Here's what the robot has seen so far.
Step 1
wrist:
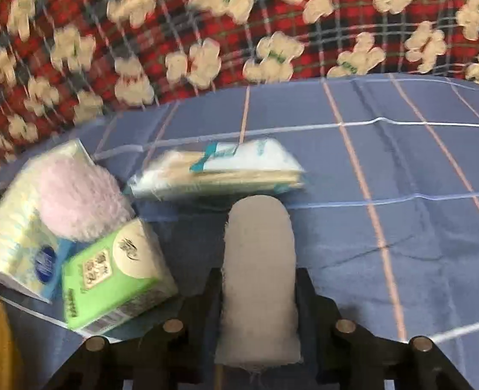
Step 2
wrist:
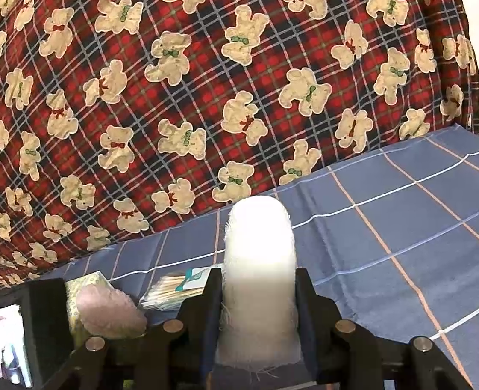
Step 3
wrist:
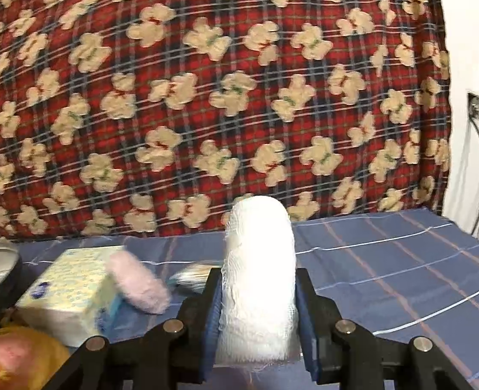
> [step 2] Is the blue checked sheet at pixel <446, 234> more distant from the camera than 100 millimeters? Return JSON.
{"value": true}
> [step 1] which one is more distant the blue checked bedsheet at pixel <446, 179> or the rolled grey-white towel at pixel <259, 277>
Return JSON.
{"value": "blue checked bedsheet"}
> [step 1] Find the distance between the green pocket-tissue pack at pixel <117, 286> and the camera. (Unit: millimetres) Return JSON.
{"value_mm": 121}
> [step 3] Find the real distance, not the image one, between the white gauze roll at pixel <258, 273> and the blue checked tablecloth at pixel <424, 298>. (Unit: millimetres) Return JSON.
{"value_mm": 252}
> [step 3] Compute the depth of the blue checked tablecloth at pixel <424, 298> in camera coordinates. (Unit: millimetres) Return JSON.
{"value_mm": 227}
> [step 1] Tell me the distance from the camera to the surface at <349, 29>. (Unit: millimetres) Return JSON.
{"value_mm": 243}
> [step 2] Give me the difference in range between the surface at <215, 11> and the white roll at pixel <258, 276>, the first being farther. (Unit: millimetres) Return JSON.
{"value_mm": 181}
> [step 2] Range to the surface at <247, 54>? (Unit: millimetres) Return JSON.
{"value_mm": 315}
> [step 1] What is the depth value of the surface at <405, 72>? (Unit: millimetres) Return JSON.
{"value_mm": 268}
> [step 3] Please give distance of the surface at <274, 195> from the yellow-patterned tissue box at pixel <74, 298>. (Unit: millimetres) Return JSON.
{"value_mm": 362}
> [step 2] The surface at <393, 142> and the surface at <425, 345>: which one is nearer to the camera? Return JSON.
{"value": "surface at <425, 345>"}
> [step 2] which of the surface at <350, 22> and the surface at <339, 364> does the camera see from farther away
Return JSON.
{"value": "surface at <350, 22>"}
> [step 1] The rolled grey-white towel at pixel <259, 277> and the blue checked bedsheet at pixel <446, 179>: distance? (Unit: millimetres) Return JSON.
{"value_mm": 160}
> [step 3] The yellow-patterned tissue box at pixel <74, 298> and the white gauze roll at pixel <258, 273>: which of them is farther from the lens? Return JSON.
{"value": "yellow-patterned tissue box"}
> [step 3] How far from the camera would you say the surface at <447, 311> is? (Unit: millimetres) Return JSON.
{"value_mm": 198}
